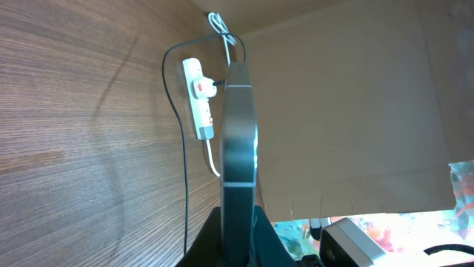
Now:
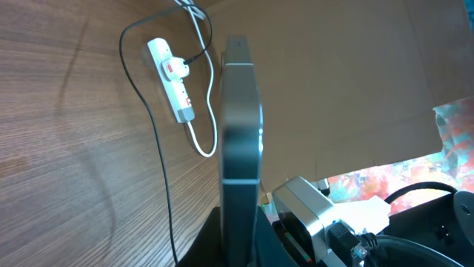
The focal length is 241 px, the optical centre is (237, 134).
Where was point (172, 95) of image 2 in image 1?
[197, 112]
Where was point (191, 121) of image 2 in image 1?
[210, 139]
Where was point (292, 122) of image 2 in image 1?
[305, 155]
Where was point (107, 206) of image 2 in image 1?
[124, 209]
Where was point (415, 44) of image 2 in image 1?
[435, 99]
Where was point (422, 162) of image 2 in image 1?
[431, 217]
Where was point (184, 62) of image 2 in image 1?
[213, 83]
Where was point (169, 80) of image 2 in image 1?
[197, 98]
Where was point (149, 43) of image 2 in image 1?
[184, 61]
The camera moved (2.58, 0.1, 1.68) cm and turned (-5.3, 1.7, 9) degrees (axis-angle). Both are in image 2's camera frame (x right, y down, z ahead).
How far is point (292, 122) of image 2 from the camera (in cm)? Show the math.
Same point in image 1: (305, 155)
Lens distortion: small
Corrected for the turn = (305, 155) rotated by (5.3, -1.7, -9) degrees = (298, 122)
Parallax in x = 298 - 292 = 6 px, too small to triangulate
Estimated depth ≈ 93.0 cm
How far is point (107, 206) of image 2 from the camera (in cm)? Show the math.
Same point in image 1: (124, 209)
Lens distortion: small
Corrected for the turn = (124, 209) rotated by (5.3, -1.7, -9) degrees = (130, 203)
Parallax in x = 130 - 107 = 23 px
Pixels from centre = 130 - 237 = -107 px
Depth = (focal length · move right - pixels from centre · move ahead) / parallax = (241 · 2.58 - (-107) · 1.68) / 23 = (621.78 - (-179.76)) / 23 = 801.54 / 23 = 34.8 cm
